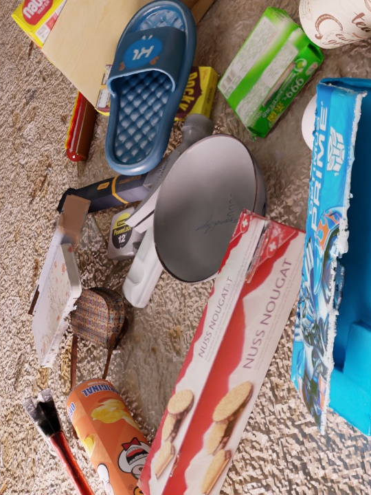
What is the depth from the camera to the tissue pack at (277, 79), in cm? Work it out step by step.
Opposite edges: (300, 26), (234, 112)
Physical span across the view ≈ 11.1 cm
Span in pixels = sqrt((300 - 234)^2 + (112 - 26)^2) = 108 px
Focal length ≈ 630 px
Depth = focal length * physical span / span in pixels = 630 * 11.1 / 108 = 64.8 cm
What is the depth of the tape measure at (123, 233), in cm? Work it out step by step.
Opposite edges: (131, 207), (122, 260)
Physical span across the view ≈ 6.9 cm
Span in pixels = sqrt((131 - 122)^2 + (260 - 207)^2) = 54 px
Depth = focal length * physical span / span in pixels = 630 * 6.9 / 54 = 80.5 cm
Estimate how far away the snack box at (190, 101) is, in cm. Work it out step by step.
Opposite edges: (99, 93), (214, 94)
Physical span across the view ≈ 14.0 cm
Span in pixels = sqrt((214 - 99)^2 + (94 - 93)^2) = 115 px
Depth = focal length * physical span / span in pixels = 630 * 14.0 / 115 = 76.7 cm
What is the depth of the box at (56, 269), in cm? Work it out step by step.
Opposite edges: (90, 201), (37, 359)
Physical span across the view ≈ 21.8 cm
Span in pixels = sqrt((90 - 37)^2 + (359 - 201)^2) = 167 px
Depth = focal length * physical span / span in pixels = 630 * 21.8 / 167 = 82.2 cm
